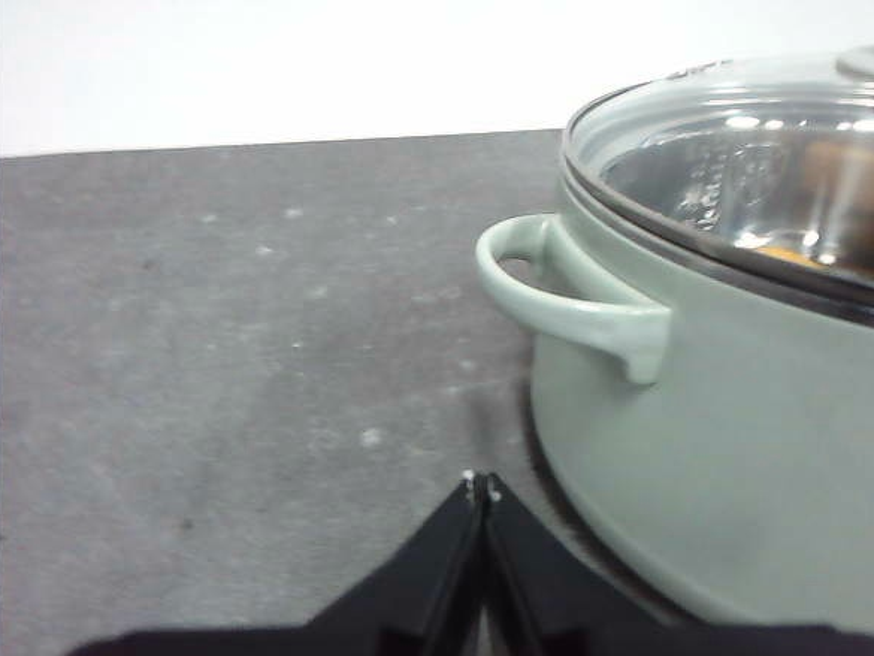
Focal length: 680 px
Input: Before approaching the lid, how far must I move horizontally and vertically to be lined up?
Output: 151 millimeters right, 41 millimeters up
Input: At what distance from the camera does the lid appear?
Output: Roughly 328 millimeters
